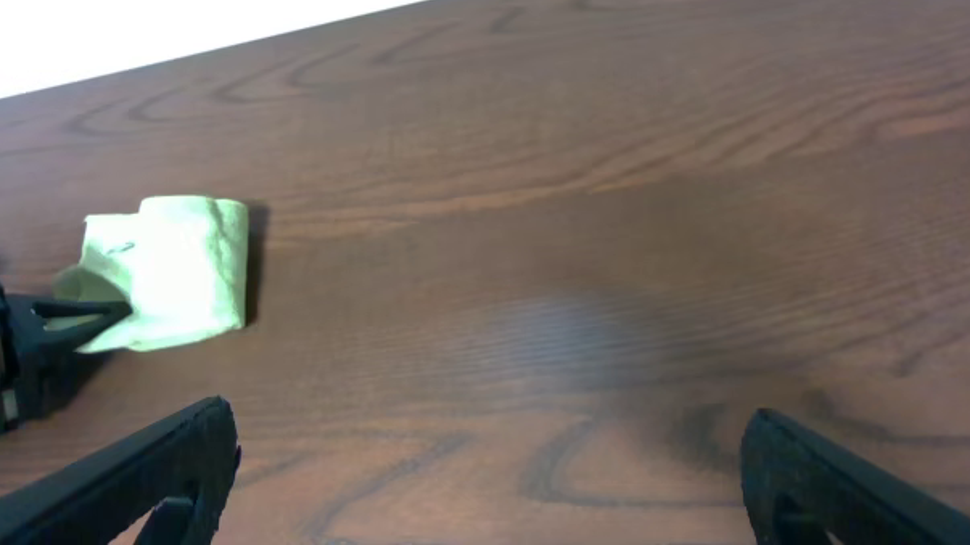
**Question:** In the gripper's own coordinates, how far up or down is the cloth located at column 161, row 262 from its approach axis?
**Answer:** It's 4.1 inches down.

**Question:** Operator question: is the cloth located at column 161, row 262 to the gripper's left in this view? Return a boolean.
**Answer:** True

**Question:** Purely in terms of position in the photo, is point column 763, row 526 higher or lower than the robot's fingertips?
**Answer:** Point column 763, row 526 is lower in the photo.

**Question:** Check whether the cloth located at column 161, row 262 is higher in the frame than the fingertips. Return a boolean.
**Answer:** True.

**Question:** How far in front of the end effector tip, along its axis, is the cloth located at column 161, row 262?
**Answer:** 11.5 inches or so.

